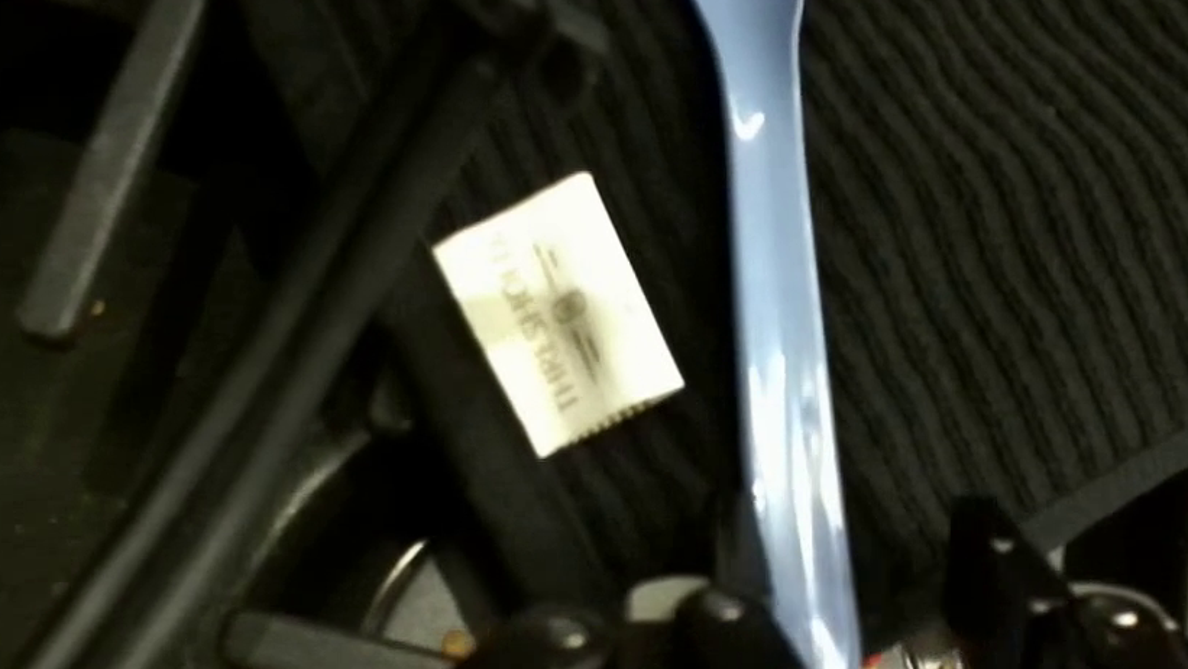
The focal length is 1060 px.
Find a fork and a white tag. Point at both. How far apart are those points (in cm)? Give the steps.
Fork: pixel (740, 3), depth: about 19.8 cm
White tag: pixel (534, 264), depth: about 17.9 cm
Gap in the image plane: about 6.3 cm
Depth gap = 19.8 - 17.9 = 1.9 cm
Straight-line distance = sqrt(gap in the image plane^2 + depth gap^2) = sqrt(6.3^2 + 1.9^2) = 6.6 cm
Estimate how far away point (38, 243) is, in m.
0.246
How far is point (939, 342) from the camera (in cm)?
19.2
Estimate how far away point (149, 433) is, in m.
0.242
